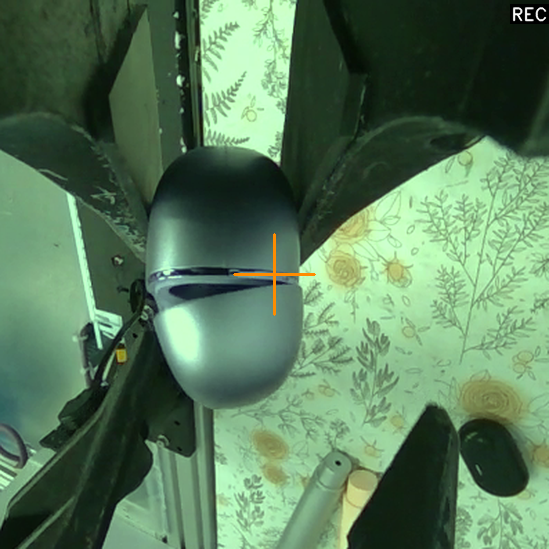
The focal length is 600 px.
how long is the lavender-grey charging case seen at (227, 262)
47 millimetres

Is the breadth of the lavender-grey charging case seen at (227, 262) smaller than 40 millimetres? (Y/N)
Y

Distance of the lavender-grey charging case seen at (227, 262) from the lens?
95 millimetres

